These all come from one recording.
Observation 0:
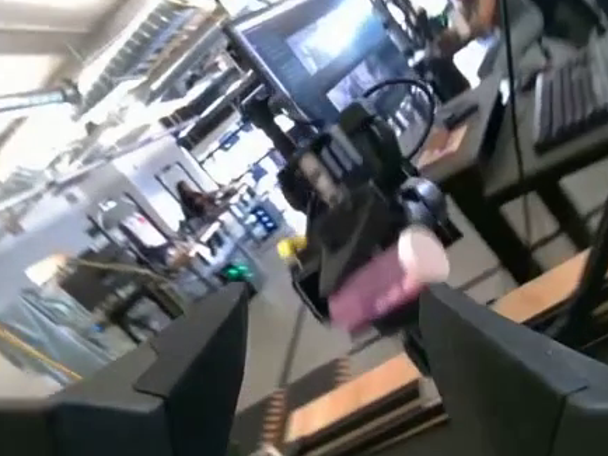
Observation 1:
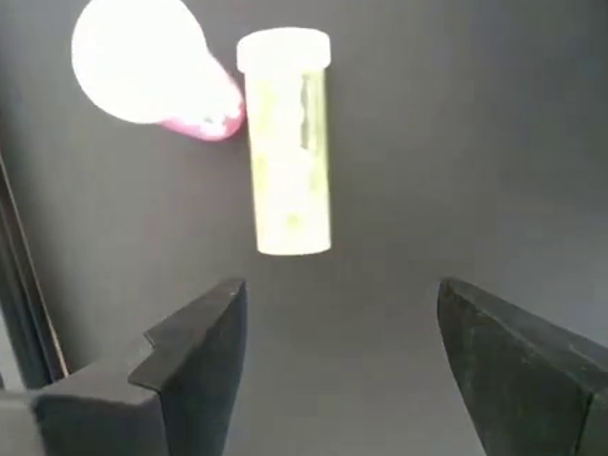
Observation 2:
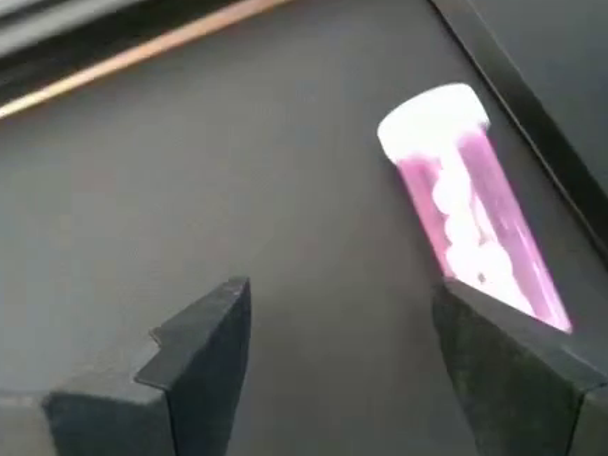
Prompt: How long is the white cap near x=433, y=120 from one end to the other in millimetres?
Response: 29 millimeters

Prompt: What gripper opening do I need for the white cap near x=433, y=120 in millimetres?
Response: 15 millimeters

